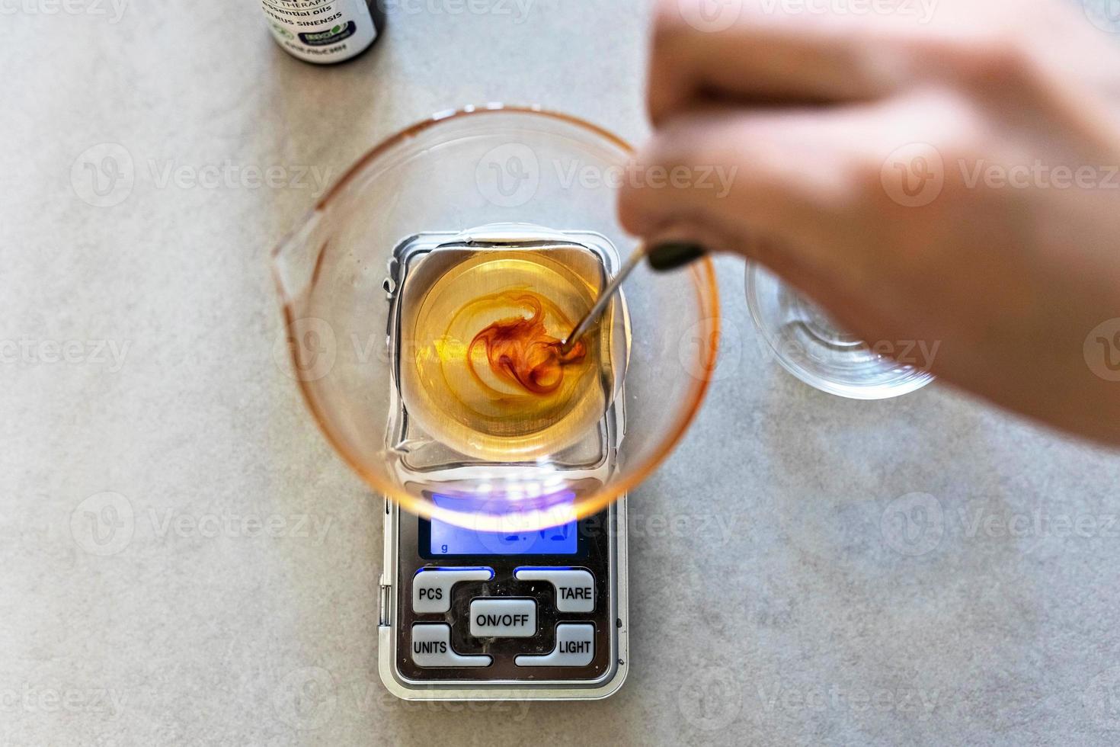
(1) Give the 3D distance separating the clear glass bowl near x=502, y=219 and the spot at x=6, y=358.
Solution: 6.0 in
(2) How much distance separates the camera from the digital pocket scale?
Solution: 11.4 in
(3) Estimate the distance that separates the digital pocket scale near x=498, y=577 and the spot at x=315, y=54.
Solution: 6.1 in
